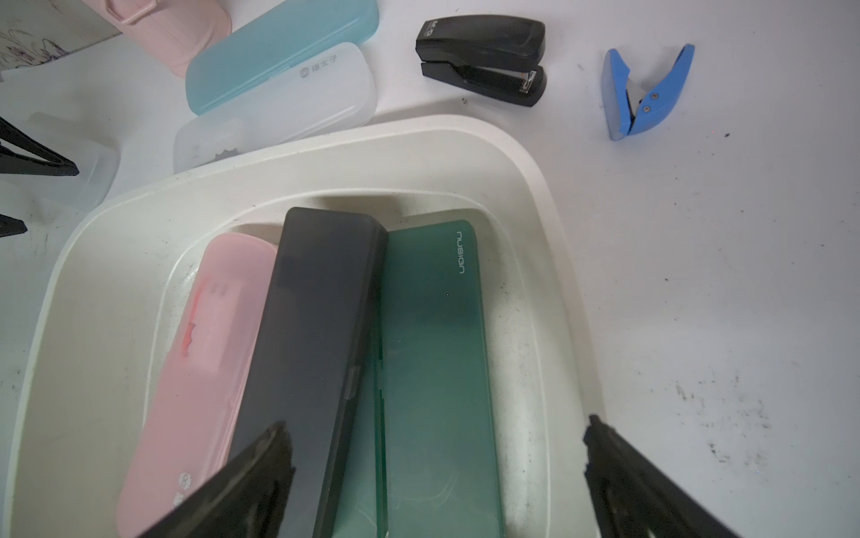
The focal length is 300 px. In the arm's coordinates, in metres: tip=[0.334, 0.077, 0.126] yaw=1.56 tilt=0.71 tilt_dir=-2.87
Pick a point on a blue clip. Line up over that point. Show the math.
Blue clip: at (628, 120)
Going straight down, the gripper lands at: (469, 389)
Gap right in the image: about 0.108 m
Gap up in the image: about 0.160 m
Image right, in the arm's axes = (cos(yaw), sin(yaw)) = (cos(1.56), sin(1.56)) = (0.011, 1.000)
Image up, in the arm's axes = (-sin(yaw), cos(yaw)) = (-1.000, 0.011)
Move = gap right * image right + gap up * image up = 0.108 * (0.011, 1.000) + 0.160 * (-1.000, 0.011) = (-0.159, 0.110) m
New position = tip + move = (0.334, 0.077) + (-0.159, 0.110) = (0.175, 0.187) m
Length of the move = sqrt((-0.159)^2 + 0.110^2) = 0.193 m
Lined up already (within 0.02 m)? 0.193 >= 0.02, so no
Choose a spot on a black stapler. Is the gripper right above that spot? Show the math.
Black stapler: at (482, 53)
Going straight down, the gripper lands at: (469, 389)
Gap right in the image: about 0.015 m
Gap up in the image: about 0.217 m
Image right, in the arm's axes = (cos(yaw), sin(yaw)) = (cos(1.56), sin(1.56)) = (0.011, 1.000)
Image up, in the arm's axes = (-sin(yaw), cos(yaw)) = (-1.000, 0.011)
Move = gap right * image right + gap up * image up = 0.015 * (0.011, 1.000) + 0.217 * (-1.000, 0.011) = (-0.217, 0.017) m
New position = tip + move = (0.334, 0.077) + (-0.217, 0.017) = (0.117, 0.094) m
Length of the move = sqrt((-0.217)^2 + 0.017^2) = 0.218 m
Lined up (within 0.02 m)? 0.218 >= 0.02, so no
